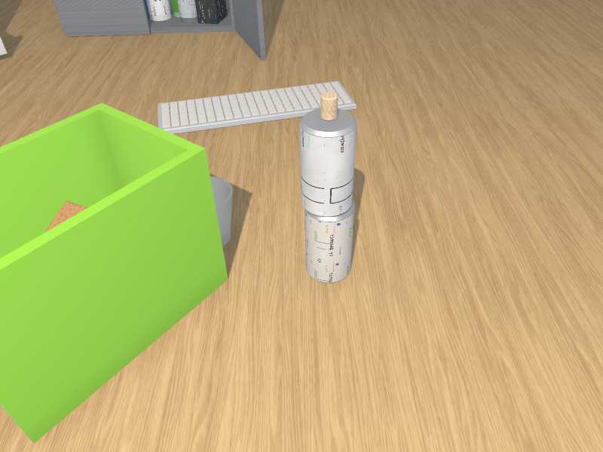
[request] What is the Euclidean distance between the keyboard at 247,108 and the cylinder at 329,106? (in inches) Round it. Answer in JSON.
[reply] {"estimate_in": 22}
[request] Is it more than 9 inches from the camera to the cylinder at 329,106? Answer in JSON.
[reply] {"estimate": true}
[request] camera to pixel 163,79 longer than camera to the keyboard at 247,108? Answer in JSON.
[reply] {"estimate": true}
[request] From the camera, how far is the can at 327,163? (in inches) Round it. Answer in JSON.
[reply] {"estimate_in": 22}
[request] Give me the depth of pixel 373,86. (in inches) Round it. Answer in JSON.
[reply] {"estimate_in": 46}
